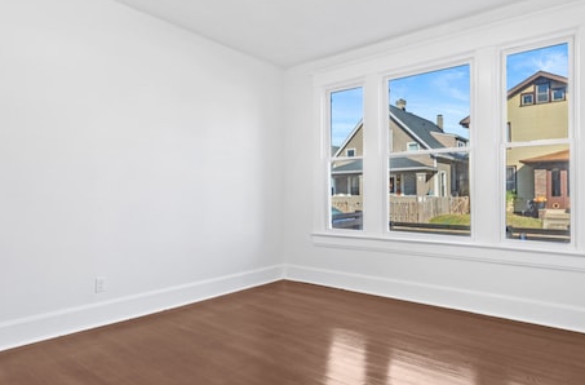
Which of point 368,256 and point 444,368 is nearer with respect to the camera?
point 444,368

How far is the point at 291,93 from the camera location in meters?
5.41

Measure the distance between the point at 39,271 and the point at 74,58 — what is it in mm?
1764

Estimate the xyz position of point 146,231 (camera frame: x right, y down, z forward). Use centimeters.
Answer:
(-140, 38, 386)

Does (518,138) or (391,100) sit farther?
(391,100)

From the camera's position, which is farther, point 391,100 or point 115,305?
point 391,100

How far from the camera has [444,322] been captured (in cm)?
347

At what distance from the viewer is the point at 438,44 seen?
405cm

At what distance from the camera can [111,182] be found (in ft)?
11.9

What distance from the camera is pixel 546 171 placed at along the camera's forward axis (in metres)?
3.49

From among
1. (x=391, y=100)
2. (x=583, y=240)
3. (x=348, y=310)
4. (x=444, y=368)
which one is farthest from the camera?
(x=391, y=100)

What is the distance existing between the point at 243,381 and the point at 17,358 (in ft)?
5.43

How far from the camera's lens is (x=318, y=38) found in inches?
173

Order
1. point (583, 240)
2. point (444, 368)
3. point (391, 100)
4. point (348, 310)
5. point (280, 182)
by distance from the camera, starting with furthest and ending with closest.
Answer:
point (280, 182) > point (391, 100) > point (348, 310) > point (583, 240) > point (444, 368)

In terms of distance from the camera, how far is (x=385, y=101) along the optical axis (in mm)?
4586

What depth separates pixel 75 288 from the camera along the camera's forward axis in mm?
3362

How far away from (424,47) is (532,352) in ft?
9.97

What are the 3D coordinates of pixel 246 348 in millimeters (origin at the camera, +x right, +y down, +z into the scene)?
(-341, 1156, 2946)

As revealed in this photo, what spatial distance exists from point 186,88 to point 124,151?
3.26 ft

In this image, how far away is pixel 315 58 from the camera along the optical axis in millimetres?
5101

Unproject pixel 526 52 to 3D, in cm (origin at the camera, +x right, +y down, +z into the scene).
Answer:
(217, -130, 359)

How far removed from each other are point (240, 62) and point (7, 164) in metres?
2.76

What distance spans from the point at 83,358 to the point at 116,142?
183cm
